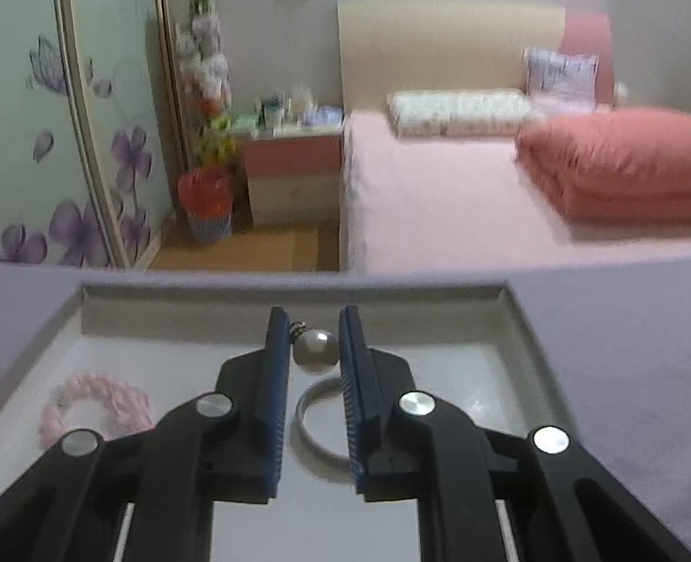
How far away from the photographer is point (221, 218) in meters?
1.92

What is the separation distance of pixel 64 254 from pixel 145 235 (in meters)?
0.56

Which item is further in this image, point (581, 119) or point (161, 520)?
point (581, 119)

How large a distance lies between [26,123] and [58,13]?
417 mm

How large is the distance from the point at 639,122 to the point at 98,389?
1379 millimetres

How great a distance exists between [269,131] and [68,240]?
0.99 metres

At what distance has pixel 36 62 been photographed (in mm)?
966

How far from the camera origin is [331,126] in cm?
183.8

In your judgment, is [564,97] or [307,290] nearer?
[307,290]

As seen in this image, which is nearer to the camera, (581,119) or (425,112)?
(581,119)

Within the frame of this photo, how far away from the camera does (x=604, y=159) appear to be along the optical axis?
0.95m

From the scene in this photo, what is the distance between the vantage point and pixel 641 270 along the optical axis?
34.8cm

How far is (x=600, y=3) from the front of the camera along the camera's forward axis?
1689mm

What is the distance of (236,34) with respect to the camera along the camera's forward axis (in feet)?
6.04

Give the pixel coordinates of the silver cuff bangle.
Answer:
(317, 434)

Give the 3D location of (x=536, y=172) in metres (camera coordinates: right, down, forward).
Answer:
(0.612, -0.322, 1.272)

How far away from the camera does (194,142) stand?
202.6 centimetres

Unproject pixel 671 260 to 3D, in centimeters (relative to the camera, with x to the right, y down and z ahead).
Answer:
(33.0, -0.5, 35.5)
